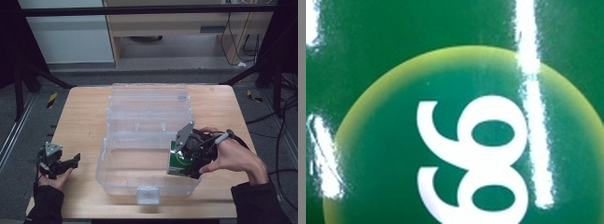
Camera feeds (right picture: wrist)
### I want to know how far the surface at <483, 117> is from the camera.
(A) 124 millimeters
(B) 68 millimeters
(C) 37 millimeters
B

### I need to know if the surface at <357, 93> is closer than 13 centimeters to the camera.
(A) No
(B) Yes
B

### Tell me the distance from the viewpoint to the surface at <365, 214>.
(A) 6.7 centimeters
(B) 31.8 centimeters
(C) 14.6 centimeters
A

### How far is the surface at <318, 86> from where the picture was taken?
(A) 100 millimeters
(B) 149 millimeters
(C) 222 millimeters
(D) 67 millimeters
D

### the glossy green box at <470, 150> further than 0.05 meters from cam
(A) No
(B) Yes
B

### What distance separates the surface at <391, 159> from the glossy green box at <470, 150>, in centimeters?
1.5 centimeters

